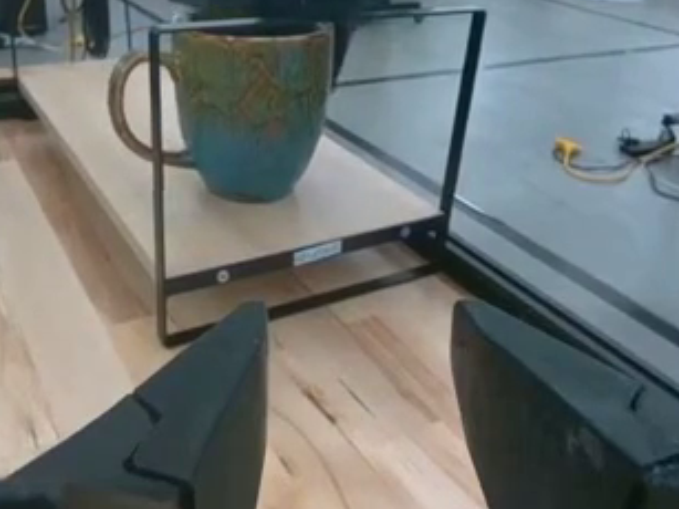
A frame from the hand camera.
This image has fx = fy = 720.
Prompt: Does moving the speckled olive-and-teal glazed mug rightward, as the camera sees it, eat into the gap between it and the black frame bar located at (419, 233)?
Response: yes

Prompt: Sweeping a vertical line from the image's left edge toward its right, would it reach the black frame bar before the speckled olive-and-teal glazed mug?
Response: no

